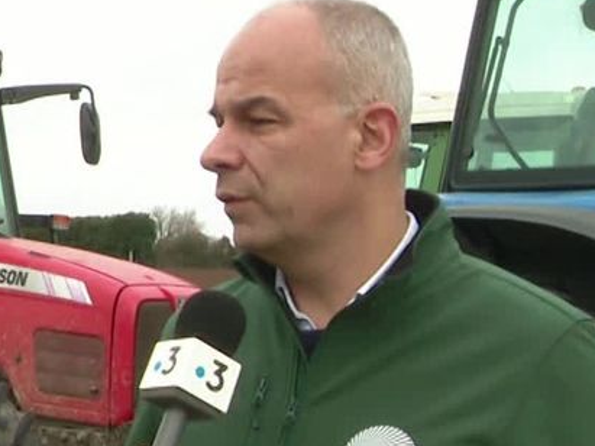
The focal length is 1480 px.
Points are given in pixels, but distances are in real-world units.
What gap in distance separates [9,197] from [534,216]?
11.7 feet

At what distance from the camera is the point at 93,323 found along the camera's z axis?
608 cm

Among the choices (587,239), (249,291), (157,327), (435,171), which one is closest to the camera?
(249,291)

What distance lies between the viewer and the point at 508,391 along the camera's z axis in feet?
5.99

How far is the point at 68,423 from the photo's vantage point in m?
6.09

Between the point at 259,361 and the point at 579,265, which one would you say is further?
the point at 579,265

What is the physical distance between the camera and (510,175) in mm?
4157

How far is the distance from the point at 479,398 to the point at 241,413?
35cm

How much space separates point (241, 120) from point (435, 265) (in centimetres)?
32

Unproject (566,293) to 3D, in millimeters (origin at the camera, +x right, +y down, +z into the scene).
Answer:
(739, 193, 4047)

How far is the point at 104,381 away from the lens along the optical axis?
6.03m

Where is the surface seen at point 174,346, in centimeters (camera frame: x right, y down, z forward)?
(-15, 15, 178)

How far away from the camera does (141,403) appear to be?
2.04 metres

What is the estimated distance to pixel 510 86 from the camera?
423 cm

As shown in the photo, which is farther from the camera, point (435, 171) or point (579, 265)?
point (435, 171)

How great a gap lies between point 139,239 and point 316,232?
11.3 meters

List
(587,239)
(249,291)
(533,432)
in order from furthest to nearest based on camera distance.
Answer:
(587,239), (249,291), (533,432)

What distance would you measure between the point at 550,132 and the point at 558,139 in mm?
33

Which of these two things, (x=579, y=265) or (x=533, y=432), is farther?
(x=579, y=265)

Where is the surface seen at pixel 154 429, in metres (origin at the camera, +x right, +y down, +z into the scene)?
(-0.21, 0.30, 2.14)

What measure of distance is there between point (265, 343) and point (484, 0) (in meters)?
2.47

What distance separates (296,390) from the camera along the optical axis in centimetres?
195

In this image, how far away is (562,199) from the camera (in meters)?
3.89
